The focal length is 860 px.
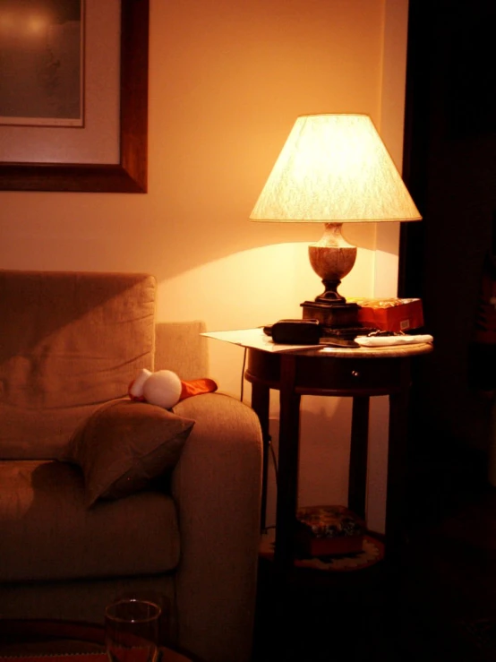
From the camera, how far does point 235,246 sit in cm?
267

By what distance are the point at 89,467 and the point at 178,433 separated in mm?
203

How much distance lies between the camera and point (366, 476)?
8.82 feet

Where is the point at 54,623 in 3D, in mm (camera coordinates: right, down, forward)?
(-267, 404, 1191)

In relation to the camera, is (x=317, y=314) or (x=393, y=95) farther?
(x=393, y=95)

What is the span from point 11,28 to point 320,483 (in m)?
1.67

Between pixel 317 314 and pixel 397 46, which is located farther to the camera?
pixel 397 46

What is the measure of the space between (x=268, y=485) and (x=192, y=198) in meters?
0.93

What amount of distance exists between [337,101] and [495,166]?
4.81 feet

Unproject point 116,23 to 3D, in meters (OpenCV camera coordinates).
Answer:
(-0.39, -0.90, 2.54)

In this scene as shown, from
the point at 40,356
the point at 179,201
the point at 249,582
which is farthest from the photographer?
the point at 179,201

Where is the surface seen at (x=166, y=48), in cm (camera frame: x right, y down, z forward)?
(-25, -85, 259)

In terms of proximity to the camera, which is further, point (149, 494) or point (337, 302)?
point (337, 302)

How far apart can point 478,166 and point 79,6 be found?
2165 millimetres

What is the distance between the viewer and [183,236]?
2.65 m

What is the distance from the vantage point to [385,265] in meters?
2.70

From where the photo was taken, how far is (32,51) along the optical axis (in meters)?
2.52

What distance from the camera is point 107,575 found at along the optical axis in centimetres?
174

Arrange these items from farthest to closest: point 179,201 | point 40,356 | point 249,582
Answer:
point 179,201 > point 40,356 > point 249,582

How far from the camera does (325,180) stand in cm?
214

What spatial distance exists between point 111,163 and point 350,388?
3.39 feet

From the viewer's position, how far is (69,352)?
2225 mm

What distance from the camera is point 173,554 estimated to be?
1.75 metres
